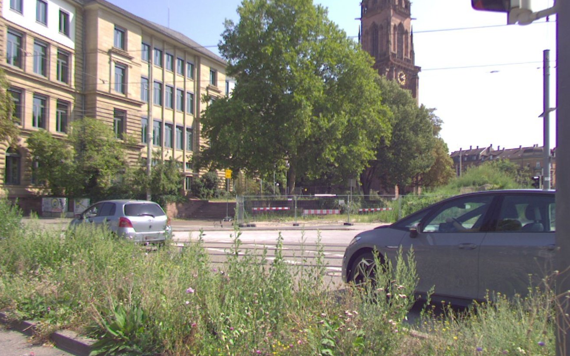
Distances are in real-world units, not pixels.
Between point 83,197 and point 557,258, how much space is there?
121ft

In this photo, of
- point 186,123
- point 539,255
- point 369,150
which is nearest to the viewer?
point 539,255

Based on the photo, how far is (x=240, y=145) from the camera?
122 ft

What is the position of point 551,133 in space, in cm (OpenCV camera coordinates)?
(1035, -170, 1605)

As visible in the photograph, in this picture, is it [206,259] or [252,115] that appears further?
[252,115]

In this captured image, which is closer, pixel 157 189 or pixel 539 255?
pixel 539 255

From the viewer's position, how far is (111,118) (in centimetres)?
4433

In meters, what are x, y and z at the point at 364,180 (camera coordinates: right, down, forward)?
(9.43, 0.31, 50.78)

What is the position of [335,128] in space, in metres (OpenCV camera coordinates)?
(4.28, -3.98, 36.25)

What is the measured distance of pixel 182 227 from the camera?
495 inches

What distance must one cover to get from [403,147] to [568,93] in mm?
45918

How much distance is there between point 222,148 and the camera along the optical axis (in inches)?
1503

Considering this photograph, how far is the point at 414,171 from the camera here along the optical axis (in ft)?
150

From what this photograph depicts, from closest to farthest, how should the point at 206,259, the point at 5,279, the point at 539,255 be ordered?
the point at 539,255
the point at 5,279
the point at 206,259

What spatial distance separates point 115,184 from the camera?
119ft

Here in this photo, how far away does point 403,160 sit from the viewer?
46254 mm

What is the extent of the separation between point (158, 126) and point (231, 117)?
695 inches

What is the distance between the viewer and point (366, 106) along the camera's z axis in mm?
42040

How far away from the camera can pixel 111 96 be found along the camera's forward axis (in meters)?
44.2

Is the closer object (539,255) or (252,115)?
(539,255)

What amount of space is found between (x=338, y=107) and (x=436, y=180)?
38.6 metres

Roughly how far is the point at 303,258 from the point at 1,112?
26313 mm

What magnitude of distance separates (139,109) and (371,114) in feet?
80.2
